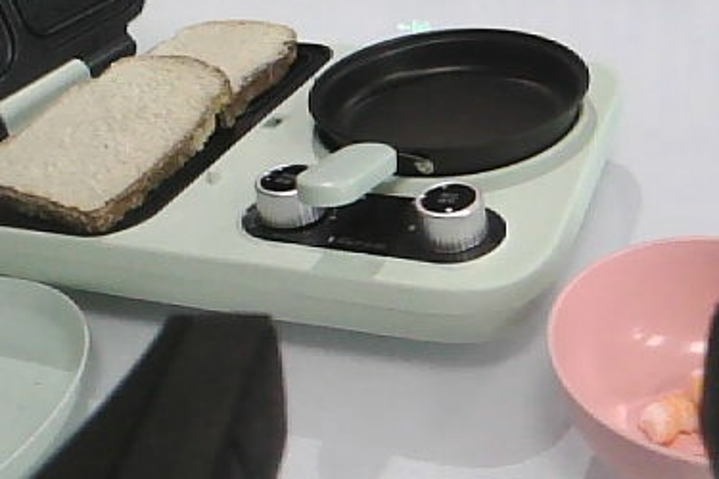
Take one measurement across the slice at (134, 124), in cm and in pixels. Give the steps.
True span ≈ 13.2 cm
Edges: (20, 210), (212, 67)
Span in pixels = √((212 - 20)² + (210 - 67)²) = 239 px
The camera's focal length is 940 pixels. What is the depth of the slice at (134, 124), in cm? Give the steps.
Distance from the camera = focal length × true span / span in pixels = 940 × 13.2 / 239 = 51.9 cm
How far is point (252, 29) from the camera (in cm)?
66.1
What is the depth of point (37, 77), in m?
0.60
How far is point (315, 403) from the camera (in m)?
0.43
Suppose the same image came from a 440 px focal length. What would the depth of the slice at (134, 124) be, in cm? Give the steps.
Distance from the camera = focal length × true span / span in pixels = 440 × 13.2 / 239 = 24.3 cm
